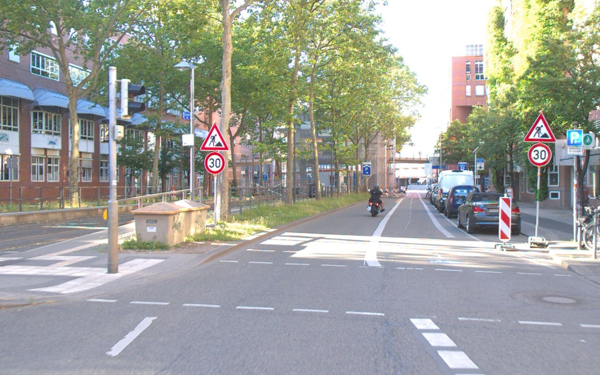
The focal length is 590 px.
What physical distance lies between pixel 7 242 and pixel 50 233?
2.95 meters

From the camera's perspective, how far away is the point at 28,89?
5032 cm

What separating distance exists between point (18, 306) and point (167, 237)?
5.98 m

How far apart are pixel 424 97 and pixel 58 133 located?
126 ft

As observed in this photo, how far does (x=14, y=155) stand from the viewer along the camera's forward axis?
4852 centimetres

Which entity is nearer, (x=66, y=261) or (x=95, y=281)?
(x=95, y=281)

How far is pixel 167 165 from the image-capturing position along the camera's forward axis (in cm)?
7776

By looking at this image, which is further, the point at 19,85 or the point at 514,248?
the point at 19,85

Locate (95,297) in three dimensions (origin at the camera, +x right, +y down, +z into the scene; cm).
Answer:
(-277, 143, 816)

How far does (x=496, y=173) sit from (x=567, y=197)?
17141mm

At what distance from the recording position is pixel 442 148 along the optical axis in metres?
76.3

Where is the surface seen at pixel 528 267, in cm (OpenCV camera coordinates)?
(451, 150, 1150)

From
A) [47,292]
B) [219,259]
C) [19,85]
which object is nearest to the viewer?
[47,292]

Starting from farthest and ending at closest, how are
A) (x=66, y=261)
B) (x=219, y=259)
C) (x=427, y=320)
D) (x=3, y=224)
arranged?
1. (x=3, y=224)
2. (x=219, y=259)
3. (x=66, y=261)
4. (x=427, y=320)

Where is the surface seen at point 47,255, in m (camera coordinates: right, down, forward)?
(-5.12, 1.32, 12.23)

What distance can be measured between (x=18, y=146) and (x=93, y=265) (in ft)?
141

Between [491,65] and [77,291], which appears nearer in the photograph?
[77,291]

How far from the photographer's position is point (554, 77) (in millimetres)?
26556

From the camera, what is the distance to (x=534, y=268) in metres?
11.4

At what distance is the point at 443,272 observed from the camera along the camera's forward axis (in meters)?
10.7

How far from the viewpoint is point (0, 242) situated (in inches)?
642

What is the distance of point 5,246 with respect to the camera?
14878 millimetres

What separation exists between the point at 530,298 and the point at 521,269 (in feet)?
9.79
